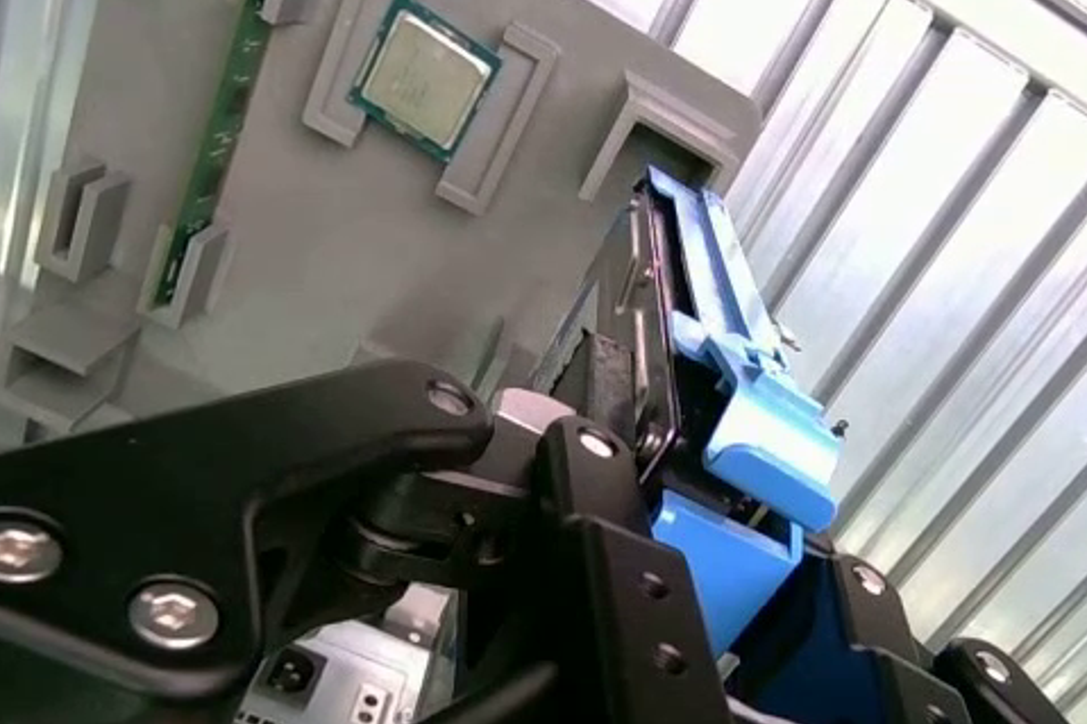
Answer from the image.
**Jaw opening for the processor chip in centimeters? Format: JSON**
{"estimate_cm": 3.5}

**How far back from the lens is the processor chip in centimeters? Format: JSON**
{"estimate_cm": 28.2}

